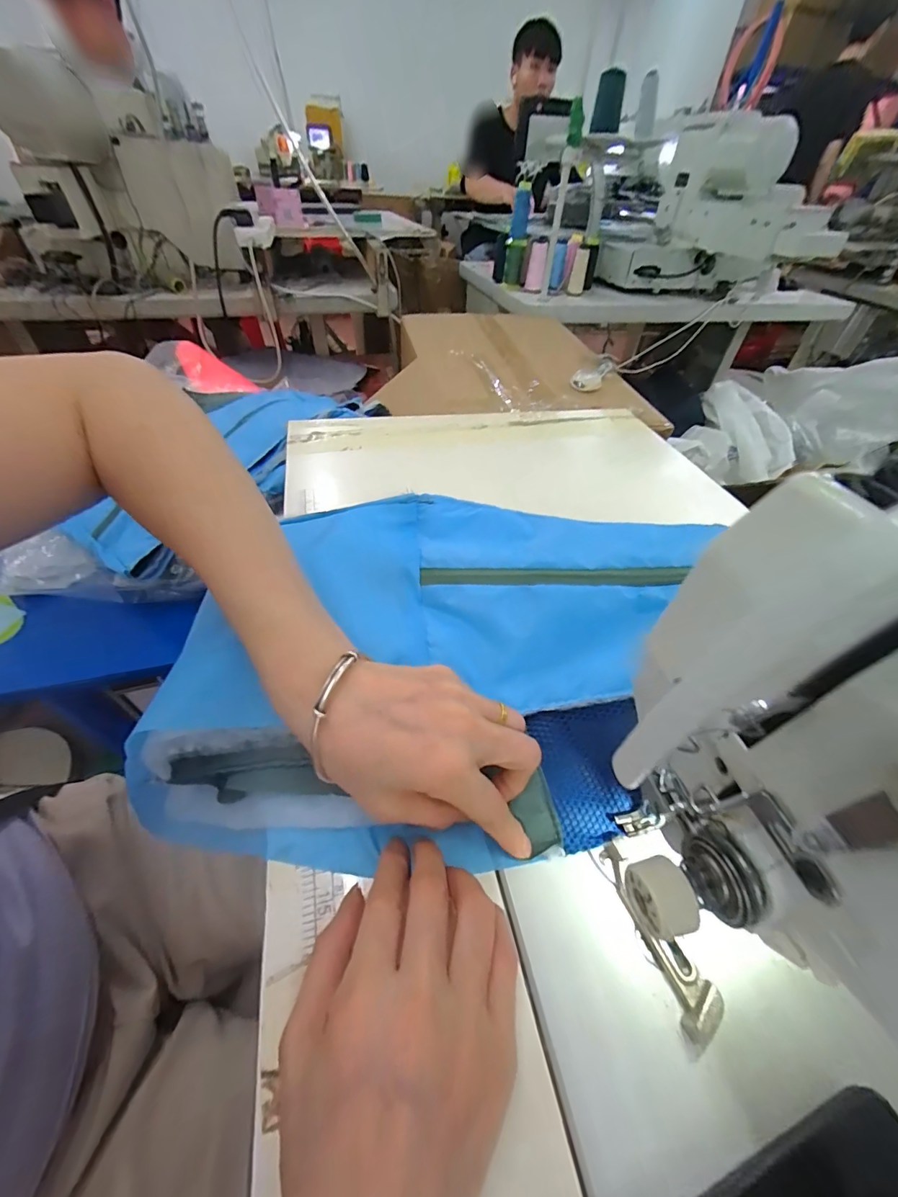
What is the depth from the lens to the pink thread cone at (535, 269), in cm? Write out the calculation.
Opposite edges: (541, 240), (532, 292)
True size across the line of sight ~ 14.3 cm
Size in pixels = sqrt((541 - 532)**2 + (292 - 240)**2) = 53 px
Focal length ~ 410 px
Depth = focal length * true size / size in pixels = 410 * 14.3 / 53 = 110.6 cm
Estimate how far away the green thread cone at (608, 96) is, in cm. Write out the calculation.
Opposite edges: (615, 66), (602, 134)
True size across the line of sight ~ 15.1 cm
Size in pixels = sqrt((615 - 602)**2 + (134 - 66)**2) = 69 px
Depth = focal length * true size / size in pixels = 410 * 15.1 / 69 = 89.7 cm
